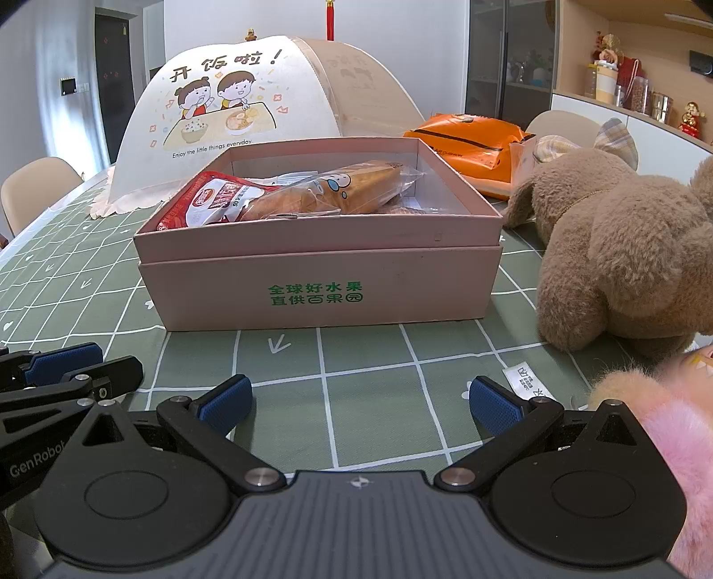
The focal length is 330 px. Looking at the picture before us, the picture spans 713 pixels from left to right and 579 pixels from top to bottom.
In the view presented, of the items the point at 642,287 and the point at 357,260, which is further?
the point at 357,260

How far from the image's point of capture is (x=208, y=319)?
17.9cm

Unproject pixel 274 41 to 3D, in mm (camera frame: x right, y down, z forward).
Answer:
(-132, -405, 392)

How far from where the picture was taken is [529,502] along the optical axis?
4.4cm

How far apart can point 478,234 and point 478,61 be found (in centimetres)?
196.3

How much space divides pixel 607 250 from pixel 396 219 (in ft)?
0.33

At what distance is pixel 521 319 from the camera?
193 millimetres

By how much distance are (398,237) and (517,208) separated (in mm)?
173

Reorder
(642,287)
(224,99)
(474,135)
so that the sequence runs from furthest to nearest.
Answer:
(224,99), (474,135), (642,287)

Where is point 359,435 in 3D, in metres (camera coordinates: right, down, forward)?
(0.000, 0.059, 0.135)

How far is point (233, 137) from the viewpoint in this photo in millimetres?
381

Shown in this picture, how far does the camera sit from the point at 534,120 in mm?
1018

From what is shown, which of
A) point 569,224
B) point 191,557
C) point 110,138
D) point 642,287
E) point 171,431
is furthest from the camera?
point 110,138

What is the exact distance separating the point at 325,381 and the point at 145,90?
522mm

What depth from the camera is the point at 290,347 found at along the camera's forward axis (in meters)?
0.18

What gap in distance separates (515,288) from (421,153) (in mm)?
161

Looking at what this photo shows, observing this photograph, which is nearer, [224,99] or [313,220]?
[313,220]

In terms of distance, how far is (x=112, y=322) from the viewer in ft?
0.62

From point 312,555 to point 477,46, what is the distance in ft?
7.03

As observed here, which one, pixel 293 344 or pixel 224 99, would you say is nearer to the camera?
pixel 293 344

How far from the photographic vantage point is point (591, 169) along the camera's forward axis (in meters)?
0.19

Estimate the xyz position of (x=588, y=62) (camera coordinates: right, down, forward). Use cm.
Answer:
(93.7, -97.0, 84.1)

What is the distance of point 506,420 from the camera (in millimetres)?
97
